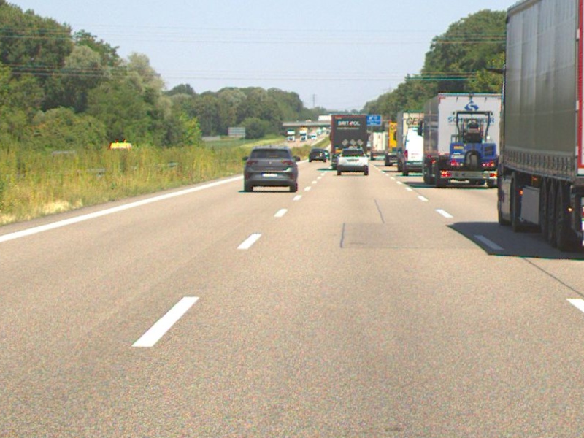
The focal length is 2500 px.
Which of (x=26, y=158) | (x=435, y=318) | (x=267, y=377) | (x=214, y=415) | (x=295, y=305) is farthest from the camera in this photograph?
(x=26, y=158)

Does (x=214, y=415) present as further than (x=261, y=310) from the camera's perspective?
No

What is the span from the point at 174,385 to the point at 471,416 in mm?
2439

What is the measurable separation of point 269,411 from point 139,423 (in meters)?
0.94

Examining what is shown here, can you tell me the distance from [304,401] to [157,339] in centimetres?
455

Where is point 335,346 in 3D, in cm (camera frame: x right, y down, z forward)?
(33, 95, 1874)

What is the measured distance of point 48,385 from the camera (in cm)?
1579

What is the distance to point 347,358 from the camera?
17735mm

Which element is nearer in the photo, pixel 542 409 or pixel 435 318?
pixel 542 409

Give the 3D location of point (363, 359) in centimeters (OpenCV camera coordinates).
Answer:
(51, 98, 1761)

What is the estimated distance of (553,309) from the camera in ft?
74.8

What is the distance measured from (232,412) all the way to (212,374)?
7.41ft

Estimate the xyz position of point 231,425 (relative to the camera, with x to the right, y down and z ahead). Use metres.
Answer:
(-0.33, 1.12, 13.69)

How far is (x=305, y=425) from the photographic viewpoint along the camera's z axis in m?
13.6

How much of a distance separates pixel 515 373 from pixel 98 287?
32.6 ft

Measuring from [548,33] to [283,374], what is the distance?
1607cm

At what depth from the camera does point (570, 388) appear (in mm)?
15640

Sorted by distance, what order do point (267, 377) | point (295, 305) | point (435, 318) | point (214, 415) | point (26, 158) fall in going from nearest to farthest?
point (214, 415) < point (267, 377) < point (435, 318) < point (295, 305) < point (26, 158)

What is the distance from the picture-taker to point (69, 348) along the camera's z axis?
18391 millimetres

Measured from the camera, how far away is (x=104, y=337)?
760 inches

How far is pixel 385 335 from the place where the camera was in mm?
19605

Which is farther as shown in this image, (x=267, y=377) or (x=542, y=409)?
(x=267, y=377)

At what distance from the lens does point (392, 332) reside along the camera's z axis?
2013 cm
